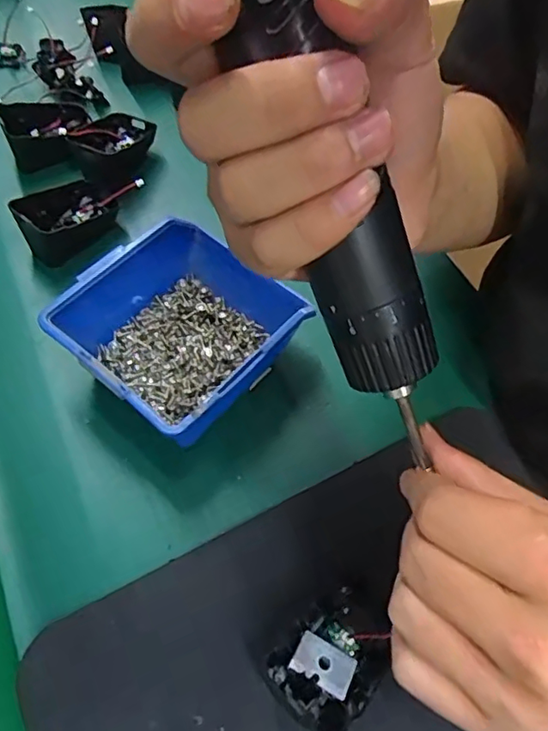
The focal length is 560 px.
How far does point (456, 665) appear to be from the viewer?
6.86 inches

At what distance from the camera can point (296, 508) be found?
320 mm

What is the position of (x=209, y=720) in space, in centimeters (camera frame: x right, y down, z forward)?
(-3.1, 16.8, 26.8)

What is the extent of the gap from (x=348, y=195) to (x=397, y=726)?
249mm

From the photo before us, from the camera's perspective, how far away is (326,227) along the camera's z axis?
16.0cm

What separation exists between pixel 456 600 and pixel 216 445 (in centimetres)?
19.7

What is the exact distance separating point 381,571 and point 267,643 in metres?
0.069

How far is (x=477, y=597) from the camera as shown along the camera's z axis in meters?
0.169

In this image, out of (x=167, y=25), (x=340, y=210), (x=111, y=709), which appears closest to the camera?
(x=167, y=25)

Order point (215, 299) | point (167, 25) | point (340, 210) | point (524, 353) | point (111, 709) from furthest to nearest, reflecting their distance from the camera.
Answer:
point (215, 299), point (524, 353), point (111, 709), point (340, 210), point (167, 25)

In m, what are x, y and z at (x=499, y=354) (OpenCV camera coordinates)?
(0.129, -0.006, 0.322)

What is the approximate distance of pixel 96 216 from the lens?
41.4 cm

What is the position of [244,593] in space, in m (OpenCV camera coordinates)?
(-0.016, 0.120, 0.298)

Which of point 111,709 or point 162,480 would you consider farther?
point 162,480

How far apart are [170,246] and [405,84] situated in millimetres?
214

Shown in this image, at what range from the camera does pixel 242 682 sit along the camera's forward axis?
277 mm

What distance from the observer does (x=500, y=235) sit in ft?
1.006

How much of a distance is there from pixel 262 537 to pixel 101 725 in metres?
0.115

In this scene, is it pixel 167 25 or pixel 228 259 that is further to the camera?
pixel 228 259

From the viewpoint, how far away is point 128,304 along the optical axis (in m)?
0.359

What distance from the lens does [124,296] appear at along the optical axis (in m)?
0.353

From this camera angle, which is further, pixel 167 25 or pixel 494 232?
pixel 494 232

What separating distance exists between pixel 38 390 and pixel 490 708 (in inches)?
11.79
